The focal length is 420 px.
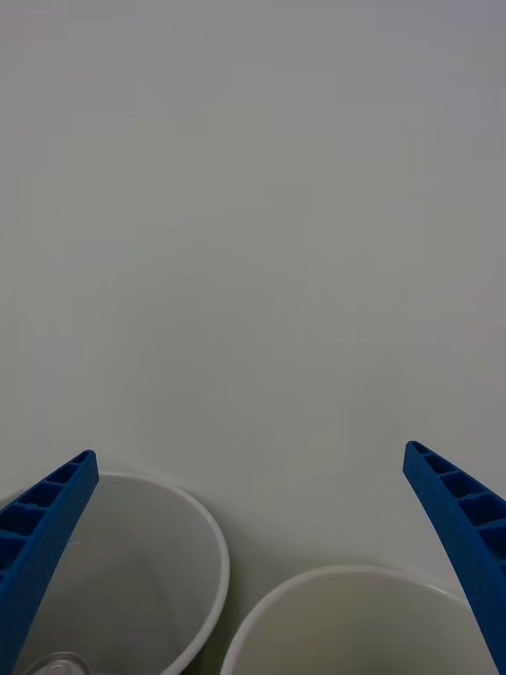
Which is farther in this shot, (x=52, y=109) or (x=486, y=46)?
(x=52, y=109)

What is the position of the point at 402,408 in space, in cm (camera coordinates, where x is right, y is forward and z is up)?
(10.5, 28.4, -4.7)

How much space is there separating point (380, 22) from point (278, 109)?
3.14 inches

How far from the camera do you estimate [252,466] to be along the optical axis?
34.4 centimetres

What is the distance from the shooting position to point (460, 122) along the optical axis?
251 mm

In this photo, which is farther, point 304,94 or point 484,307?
point 304,94

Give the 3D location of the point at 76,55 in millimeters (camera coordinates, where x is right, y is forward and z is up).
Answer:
(-149, 354, 247)

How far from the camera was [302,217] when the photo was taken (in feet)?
0.979

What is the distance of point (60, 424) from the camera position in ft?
1.389

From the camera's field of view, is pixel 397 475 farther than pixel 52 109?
No

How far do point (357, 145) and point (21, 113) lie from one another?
1.048ft

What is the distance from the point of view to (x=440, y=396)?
27.2 centimetres

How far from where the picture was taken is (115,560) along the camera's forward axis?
1.191ft

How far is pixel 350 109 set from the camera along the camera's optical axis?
0.905 ft

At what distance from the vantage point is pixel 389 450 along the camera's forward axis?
0.962ft

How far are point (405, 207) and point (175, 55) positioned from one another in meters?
0.214

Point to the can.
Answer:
(55, 664)

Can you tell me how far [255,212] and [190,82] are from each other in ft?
0.376
